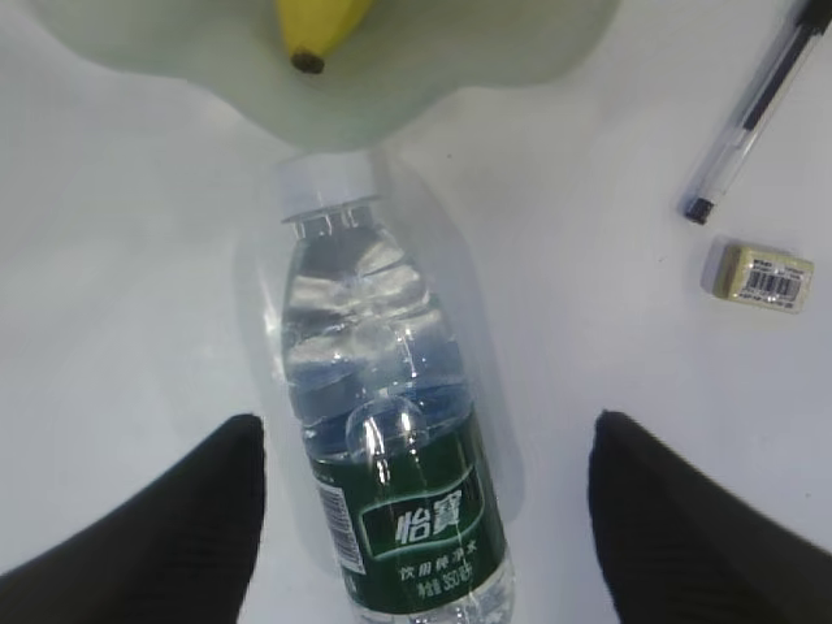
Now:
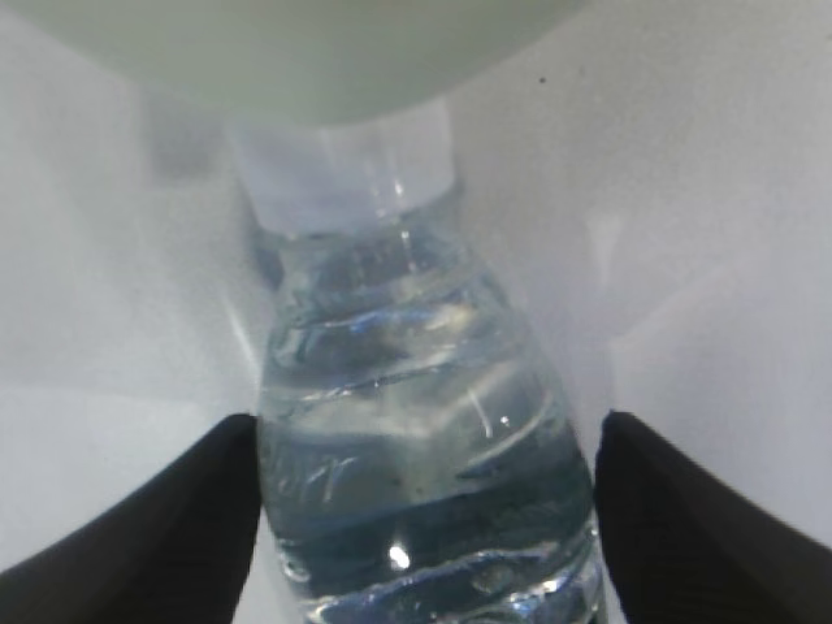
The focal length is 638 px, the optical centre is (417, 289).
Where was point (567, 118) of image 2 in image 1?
[458, 179]
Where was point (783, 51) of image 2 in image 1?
[567, 144]
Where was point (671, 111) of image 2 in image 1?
[513, 175]
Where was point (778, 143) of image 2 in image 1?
[574, 192]
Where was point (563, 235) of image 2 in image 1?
[463, 243]
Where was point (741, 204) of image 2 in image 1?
[560, 225]
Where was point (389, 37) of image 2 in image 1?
[364, 140]
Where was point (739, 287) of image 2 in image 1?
[568, 275]
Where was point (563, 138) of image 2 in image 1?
[457, 189]
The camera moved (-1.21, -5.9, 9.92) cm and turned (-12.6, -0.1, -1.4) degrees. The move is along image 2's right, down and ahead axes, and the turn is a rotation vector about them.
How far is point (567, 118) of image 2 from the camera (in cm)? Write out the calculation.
Match in image 1: (458, 179)
Lens distortion: small
Without the rotation = (458, 179) rotated by (12.6, 0.1, 1.4) degrees = (466, 27)
Disparity in x = 466 - 567 = -101 px
Pixels from centre = 466 - 417 = 49 px
Depth = (focal length * move right - pixels from centre * move ahead) / disparity = (638 * (-1.21) - 49 * 9.92) / (-101) = (-771.98 - 486.08) / (-101) = -1258.06 / (-101) = 12.5 cm
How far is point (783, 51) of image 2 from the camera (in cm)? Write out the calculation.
Match in image 1: (567, 144)
Lens distortion: small
Without the rotation = (567, 144) rotated by (12.6, 0.1, 1.4) degrees = (586, -10)
Disparity in x = 586 - 783 = -197 px
Pixels from centre = 586 - 417 = 169 px
Depth = (focal length * move right - pixels from centre * move ahead) / disparity = (638 * (-1.21) - 169 * 9.92) / (-197) = (-771.98 - 1676.48) / (-197) = -2448.46 / (-197) = 12.4 cm
